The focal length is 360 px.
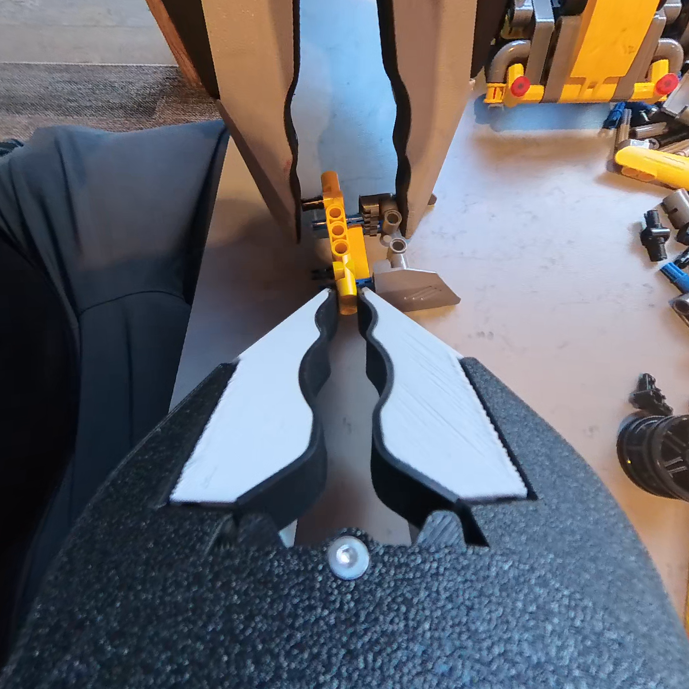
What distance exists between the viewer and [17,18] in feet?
3.974

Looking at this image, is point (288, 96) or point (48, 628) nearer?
point (48, 628)

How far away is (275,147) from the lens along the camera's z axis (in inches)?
4.81

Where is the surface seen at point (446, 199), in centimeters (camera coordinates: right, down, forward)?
(5.2, -7.4, 17.6)

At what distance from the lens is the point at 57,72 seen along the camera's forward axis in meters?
1.136

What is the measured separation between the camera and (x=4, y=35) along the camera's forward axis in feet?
3.919

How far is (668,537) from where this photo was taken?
136 millimetres

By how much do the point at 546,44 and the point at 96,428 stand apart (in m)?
0.345

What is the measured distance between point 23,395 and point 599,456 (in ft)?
1.046

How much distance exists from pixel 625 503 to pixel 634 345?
6.5 cm

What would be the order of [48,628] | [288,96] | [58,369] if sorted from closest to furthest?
[48,628], [288,96], [58,369]

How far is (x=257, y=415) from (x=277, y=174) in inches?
3.64

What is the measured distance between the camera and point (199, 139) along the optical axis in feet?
1.206

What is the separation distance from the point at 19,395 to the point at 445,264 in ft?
0.881

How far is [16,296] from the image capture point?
0.817 ft

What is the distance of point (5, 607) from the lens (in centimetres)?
22.8

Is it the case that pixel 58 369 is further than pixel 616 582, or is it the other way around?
pixel 58 369

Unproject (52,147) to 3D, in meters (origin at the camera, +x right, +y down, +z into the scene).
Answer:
(-0.274, -0.186, 0.333)

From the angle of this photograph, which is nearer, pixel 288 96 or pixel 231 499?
pixel 231 499

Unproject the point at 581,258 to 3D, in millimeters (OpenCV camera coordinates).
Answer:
(112, -41, 164)

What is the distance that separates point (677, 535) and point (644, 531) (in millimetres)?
12

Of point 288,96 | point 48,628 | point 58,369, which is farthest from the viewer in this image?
point 58,369

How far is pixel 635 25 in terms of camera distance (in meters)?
0.136
